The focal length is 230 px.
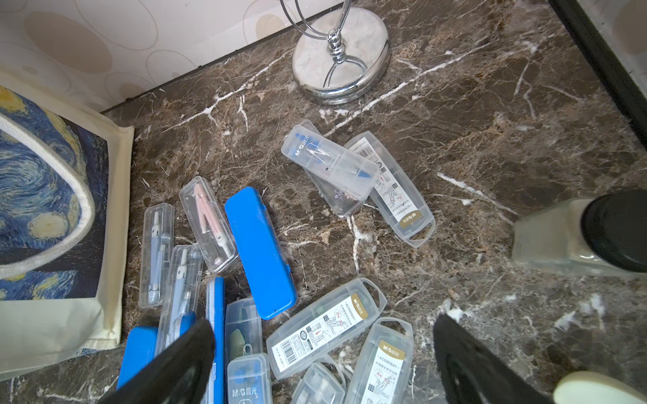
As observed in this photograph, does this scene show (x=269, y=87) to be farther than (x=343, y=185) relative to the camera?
Yes

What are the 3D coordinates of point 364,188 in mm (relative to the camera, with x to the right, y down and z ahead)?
(47, -12, 249)

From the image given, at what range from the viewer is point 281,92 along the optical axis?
360 mm

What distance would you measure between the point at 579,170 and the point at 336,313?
27.7 cm

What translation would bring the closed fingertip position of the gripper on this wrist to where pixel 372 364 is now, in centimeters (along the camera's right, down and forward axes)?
(4.8, 9.6, 12.3)

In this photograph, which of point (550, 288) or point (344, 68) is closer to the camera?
point (550, 288)

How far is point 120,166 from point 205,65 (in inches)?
9.12

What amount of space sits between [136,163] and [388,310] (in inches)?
18.81

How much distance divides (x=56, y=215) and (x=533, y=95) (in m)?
0.576

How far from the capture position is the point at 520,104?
0.835 feet

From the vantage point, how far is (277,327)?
26.9cm

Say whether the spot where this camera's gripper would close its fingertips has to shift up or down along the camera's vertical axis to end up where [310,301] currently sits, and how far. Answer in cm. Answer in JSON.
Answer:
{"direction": "down", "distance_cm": 6.0}

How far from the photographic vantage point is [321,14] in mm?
394

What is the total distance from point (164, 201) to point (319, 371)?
0.334 metres

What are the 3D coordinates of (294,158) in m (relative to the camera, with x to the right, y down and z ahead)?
(-0.035, -0.048, 0.278)

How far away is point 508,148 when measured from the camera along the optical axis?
247mm

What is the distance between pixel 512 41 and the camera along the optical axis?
27.5 cm

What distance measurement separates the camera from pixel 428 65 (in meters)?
0.299

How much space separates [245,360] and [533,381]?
26.6cm

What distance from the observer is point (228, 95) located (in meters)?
0.391

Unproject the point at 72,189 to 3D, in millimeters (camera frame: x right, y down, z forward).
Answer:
(-314, -13, 285)

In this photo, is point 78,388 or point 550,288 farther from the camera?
point 78,388

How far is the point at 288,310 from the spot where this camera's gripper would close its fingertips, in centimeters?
19.3

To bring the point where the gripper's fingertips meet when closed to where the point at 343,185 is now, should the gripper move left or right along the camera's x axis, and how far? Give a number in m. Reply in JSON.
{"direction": "right", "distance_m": 0.023}

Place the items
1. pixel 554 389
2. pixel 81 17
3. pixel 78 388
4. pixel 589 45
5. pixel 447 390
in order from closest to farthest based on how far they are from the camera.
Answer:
pixel 447 390 → pixel 554 389 → pixel 589 45 → pixel 78 388 → pixel 81 17

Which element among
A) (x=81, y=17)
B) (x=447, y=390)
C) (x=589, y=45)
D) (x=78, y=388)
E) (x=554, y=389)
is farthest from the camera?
(x=81, y=17)

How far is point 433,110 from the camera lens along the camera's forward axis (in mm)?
281
